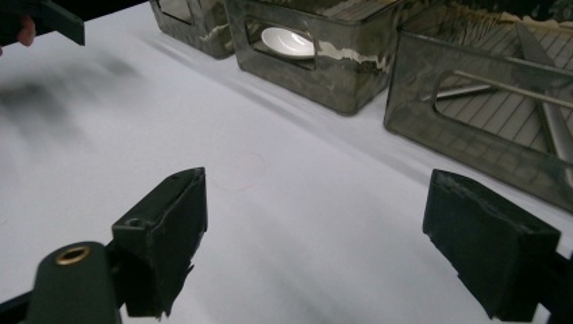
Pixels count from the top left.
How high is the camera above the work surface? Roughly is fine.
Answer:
Roughly 6 inches.
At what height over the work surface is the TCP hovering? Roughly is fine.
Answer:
Roughly 3 inches.
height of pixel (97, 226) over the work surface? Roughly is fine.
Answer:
Roughly 0 inches.
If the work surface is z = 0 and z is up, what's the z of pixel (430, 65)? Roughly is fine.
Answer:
Roughly 2 inches.
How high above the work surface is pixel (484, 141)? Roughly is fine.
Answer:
Roughly 1 inch.
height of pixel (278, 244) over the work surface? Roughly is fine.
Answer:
Roughly 0 inches.
